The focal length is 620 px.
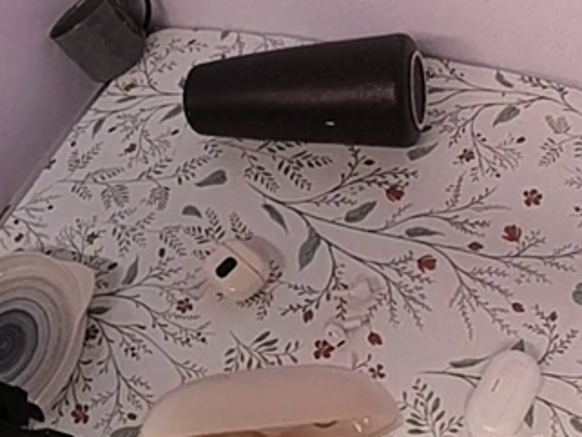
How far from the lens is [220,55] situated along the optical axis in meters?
0.69

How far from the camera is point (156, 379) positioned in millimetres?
471

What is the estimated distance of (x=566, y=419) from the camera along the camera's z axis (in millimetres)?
380

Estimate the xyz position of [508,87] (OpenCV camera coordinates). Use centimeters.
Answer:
(20.9, -12.6, 56.0)

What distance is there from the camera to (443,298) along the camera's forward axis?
1.494 feet

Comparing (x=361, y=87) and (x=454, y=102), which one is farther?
(x=454, y=102)

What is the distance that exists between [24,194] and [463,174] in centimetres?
47.7

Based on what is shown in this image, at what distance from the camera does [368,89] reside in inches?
19.28

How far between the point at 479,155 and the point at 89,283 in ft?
1.17

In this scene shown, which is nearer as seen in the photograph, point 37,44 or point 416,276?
point 416,276

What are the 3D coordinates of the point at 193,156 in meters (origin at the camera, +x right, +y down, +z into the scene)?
(-0.097, -0.062, 0.608)

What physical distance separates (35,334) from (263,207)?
23.6cm

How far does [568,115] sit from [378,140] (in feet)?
0.60

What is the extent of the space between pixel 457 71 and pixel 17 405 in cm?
52.5

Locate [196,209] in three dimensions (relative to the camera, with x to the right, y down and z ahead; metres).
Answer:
(-0.087, -0.009, 0.567)

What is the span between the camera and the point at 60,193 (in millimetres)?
630

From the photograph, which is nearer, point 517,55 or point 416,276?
point 416,276

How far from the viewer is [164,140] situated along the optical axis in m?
0.64

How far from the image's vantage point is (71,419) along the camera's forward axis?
46.8 cm

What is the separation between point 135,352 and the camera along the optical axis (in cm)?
49.2

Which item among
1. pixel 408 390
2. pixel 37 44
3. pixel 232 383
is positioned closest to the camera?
pixel 232 383

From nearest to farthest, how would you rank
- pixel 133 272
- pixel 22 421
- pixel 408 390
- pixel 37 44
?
pixel 22 421, pixel 408 390, pixel 133 272, pixel 37 44

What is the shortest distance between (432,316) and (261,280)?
0.14m
